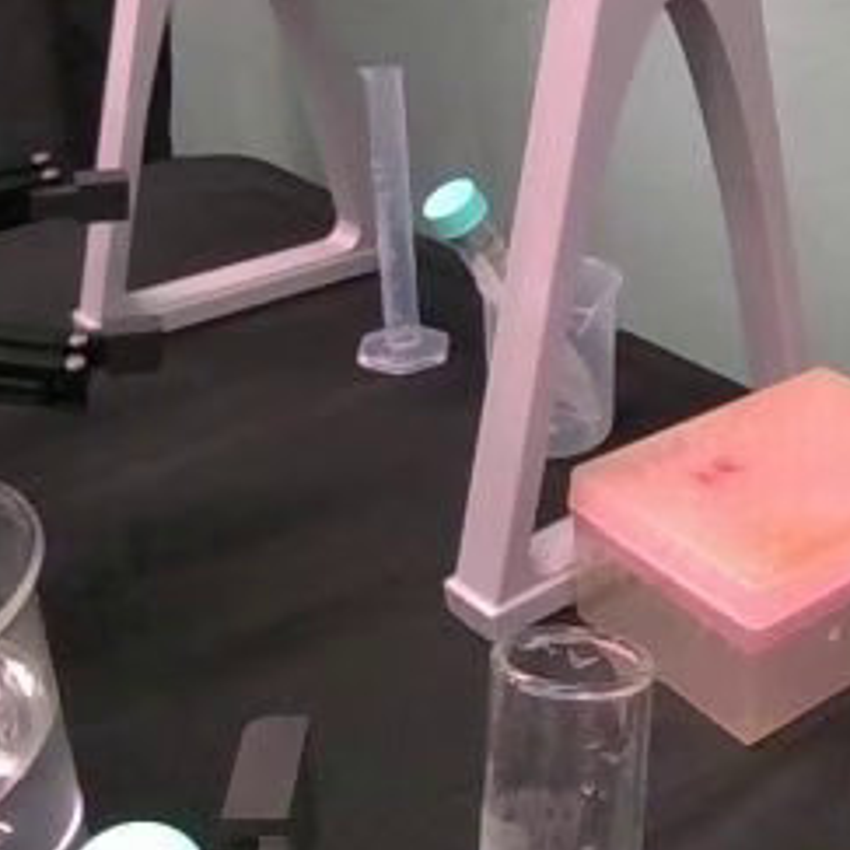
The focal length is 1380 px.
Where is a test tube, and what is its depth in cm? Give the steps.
Location: (404, 344)
Endpoints: (402, 89), (402, 372)
Span in the image = 372 − 89 = 283 px
Physical span ≈ 12.6 cm
Distance = focal length × physical span / span in the image = 1380 × 12.6 / 283 = 61.4 cm
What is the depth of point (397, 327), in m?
0.623
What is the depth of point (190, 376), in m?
0.616
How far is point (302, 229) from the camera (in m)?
0.772
